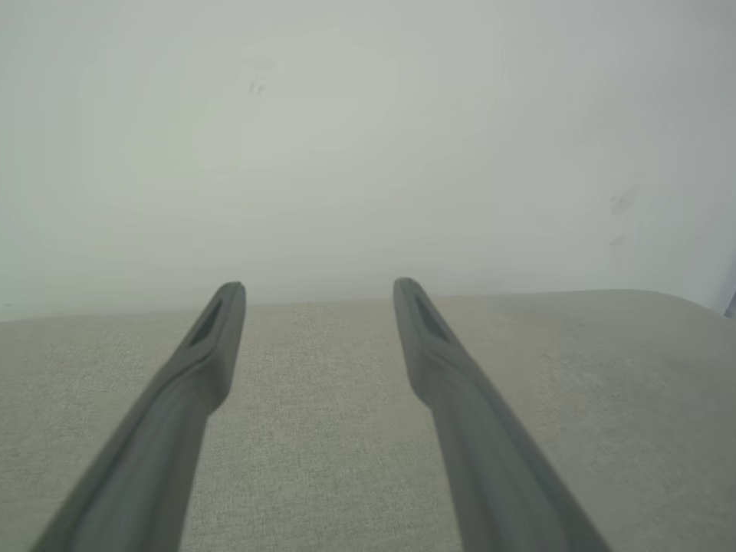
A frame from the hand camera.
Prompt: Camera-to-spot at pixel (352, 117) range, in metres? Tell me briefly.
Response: Estimated at 0.560 m.

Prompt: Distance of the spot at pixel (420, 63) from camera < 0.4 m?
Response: No.

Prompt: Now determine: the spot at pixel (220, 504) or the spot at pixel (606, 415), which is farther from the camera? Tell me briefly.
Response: The spot at pixel (606, 415) lies farther out.

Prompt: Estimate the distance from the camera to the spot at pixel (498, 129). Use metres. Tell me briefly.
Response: The spot at pixel (498, 129) sits about 0.642 m away.

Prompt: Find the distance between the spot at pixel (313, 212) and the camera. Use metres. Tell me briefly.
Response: 0.606 m, roughly.

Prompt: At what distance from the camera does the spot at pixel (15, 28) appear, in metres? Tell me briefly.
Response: Maybe 0.393 m.

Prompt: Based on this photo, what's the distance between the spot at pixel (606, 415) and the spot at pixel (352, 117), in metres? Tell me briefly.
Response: 0.479 m

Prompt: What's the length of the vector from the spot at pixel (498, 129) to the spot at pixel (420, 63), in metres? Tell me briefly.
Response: Around 0.179 m, point to point.

